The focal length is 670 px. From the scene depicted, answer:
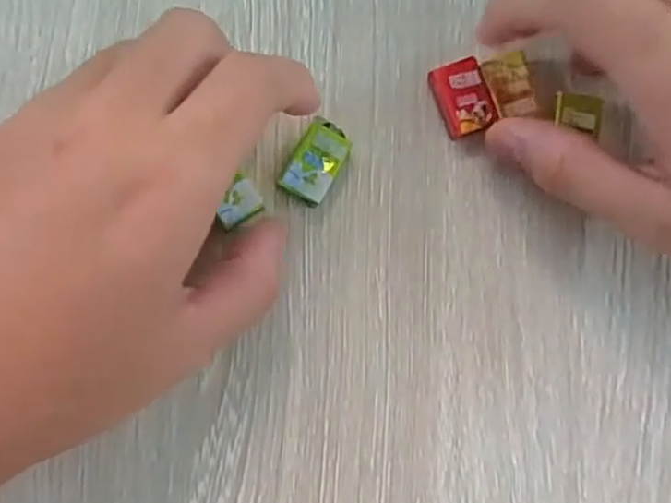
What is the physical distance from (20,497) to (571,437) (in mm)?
185

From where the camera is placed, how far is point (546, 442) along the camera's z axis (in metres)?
0.235

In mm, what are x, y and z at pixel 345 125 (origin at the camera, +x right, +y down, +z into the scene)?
(3, -45, 238)

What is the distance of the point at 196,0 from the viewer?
0.236 metres

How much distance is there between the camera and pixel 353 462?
0.226 meters

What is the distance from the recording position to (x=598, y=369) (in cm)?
24.0

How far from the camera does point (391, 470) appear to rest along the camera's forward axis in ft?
0.745

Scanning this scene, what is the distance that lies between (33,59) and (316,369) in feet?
0.478

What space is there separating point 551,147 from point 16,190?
0.516 ft

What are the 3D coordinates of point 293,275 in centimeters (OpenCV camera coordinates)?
(-1.5, 0.8, 23.0)

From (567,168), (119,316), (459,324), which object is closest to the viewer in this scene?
(119,316)

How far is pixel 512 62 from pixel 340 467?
0.502ft

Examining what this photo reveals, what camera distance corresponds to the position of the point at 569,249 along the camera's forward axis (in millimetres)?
244

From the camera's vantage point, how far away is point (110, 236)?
15.5cm

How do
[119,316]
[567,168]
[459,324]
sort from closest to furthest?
[119,316] → [567,168] → [459,324]

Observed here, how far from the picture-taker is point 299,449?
22.4 centimetres

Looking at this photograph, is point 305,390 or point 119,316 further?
point 305,390

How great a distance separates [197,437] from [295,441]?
3.3cm

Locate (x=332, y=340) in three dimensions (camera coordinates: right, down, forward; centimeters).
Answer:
(-0.1, 3.0, 23.0)

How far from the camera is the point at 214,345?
18.8 centimetres

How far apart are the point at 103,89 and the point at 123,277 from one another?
5.0cm

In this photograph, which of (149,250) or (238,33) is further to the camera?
(238,33)
